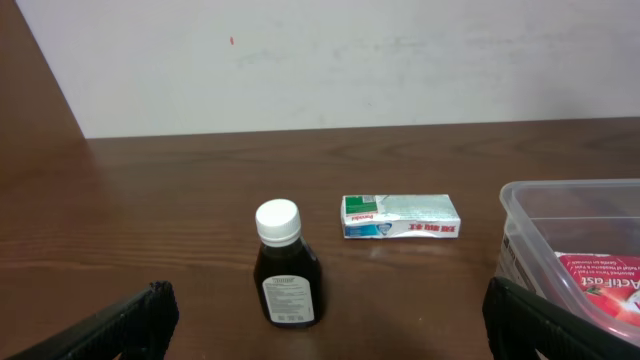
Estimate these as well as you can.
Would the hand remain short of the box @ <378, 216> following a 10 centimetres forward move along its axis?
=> yes
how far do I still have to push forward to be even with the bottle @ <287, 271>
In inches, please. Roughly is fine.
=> approximately 4 inches
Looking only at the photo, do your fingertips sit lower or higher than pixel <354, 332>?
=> higher
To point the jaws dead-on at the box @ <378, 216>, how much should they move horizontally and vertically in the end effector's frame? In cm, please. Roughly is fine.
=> 6 centimetres right / 11 centimetres down
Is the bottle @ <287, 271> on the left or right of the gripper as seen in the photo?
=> left
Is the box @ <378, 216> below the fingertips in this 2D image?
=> no
